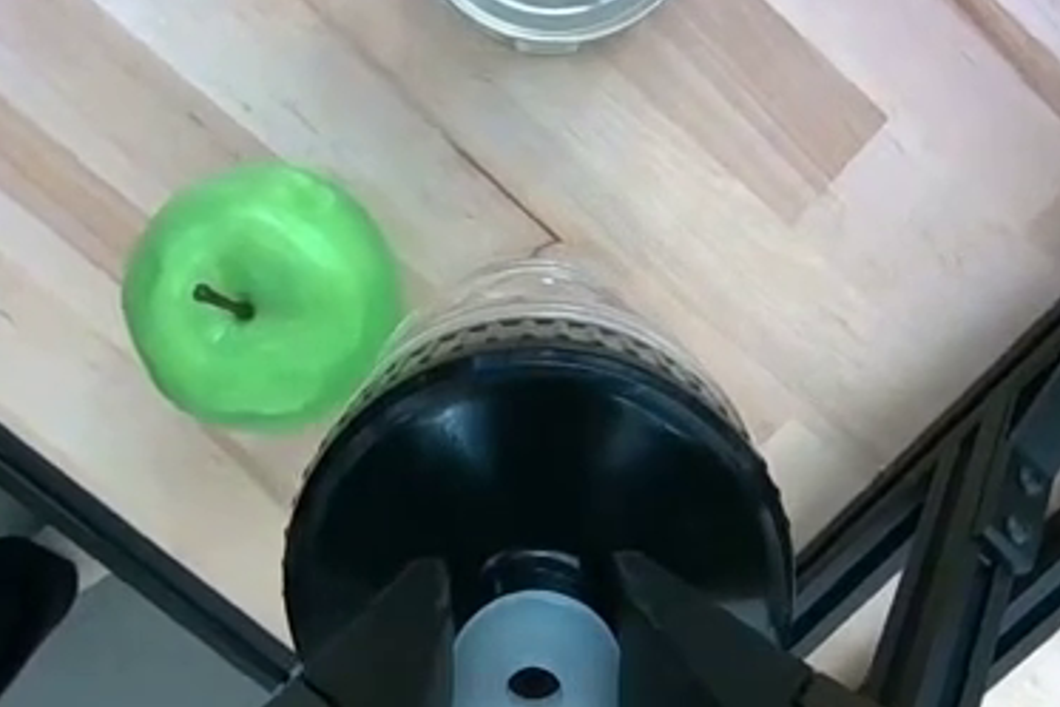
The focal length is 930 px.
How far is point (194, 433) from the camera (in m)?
0.33
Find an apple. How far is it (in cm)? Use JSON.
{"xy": [262, 293], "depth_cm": 24.6}
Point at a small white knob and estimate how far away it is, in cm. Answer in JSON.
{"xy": [535, 643], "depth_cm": 10.5}
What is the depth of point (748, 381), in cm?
31.2
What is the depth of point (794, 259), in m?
0.30
